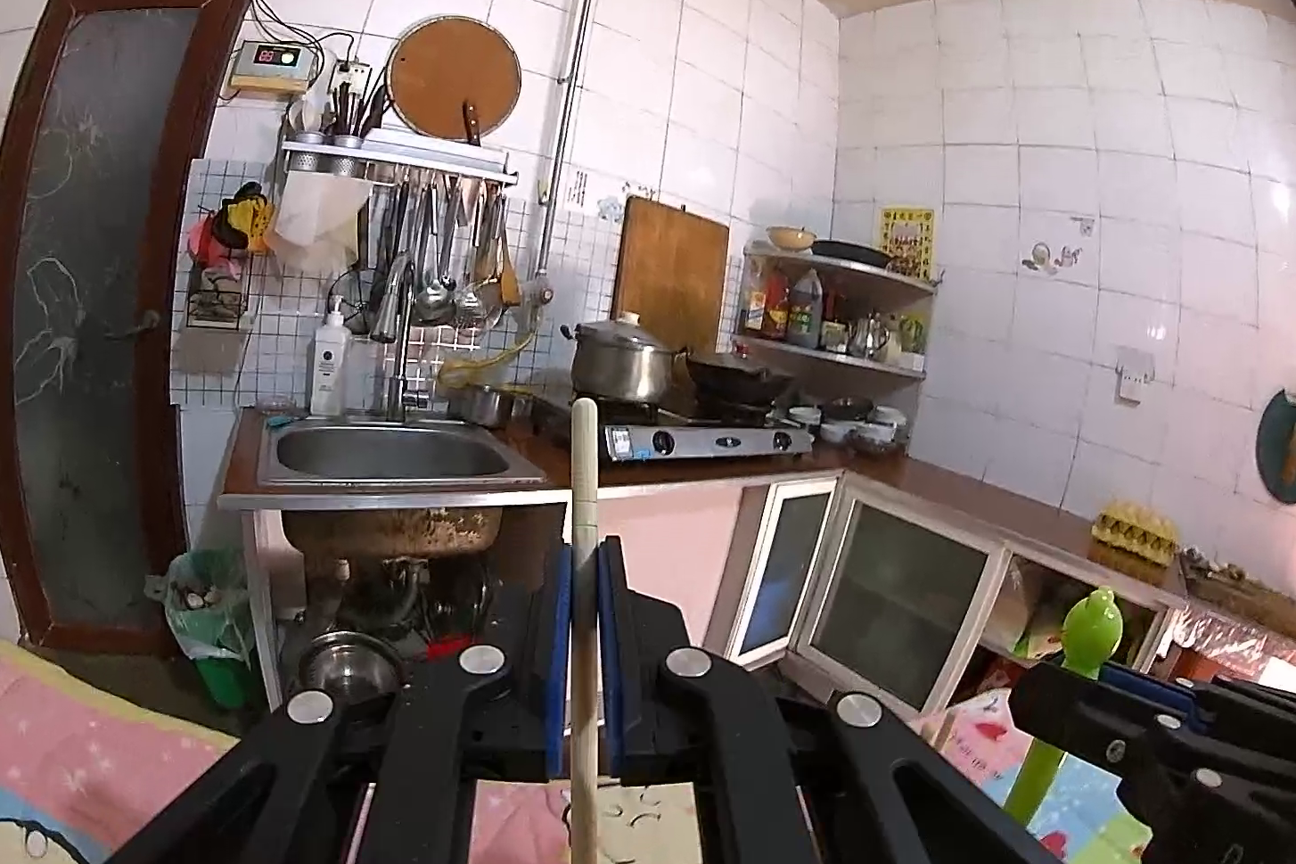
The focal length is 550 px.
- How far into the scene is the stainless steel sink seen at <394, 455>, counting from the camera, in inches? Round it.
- 41 in
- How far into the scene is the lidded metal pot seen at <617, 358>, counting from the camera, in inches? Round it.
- 49 in
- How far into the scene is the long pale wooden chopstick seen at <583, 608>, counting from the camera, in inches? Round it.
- 4 in
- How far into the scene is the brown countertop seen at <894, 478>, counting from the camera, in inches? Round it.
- 56 in
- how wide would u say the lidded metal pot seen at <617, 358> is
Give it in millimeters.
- 230 mm
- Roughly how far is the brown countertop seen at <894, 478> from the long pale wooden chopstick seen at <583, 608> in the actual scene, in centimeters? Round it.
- 161 cm
